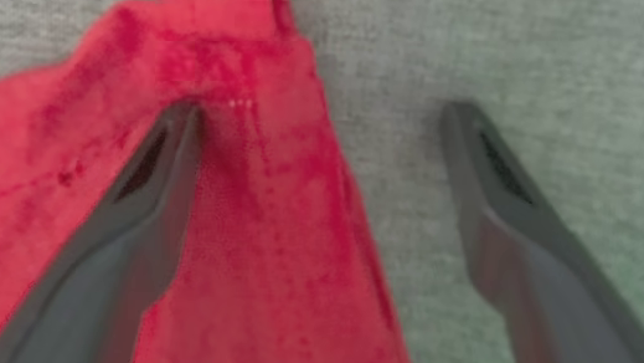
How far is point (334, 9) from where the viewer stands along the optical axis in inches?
4.17

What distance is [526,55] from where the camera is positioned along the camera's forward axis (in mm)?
102

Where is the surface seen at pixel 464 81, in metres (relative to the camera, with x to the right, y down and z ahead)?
(0.025, -0.018, 0.106)

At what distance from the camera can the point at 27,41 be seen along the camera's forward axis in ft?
0.385

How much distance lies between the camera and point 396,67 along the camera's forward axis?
0.107m

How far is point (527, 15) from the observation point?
0.101 m

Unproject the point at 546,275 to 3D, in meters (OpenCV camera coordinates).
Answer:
(0.027, 0.011, 0.075)

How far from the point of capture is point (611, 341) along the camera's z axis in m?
0.068

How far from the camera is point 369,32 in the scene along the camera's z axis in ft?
0.348

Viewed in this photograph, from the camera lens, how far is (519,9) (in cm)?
10.1

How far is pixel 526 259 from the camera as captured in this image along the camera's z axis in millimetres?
77
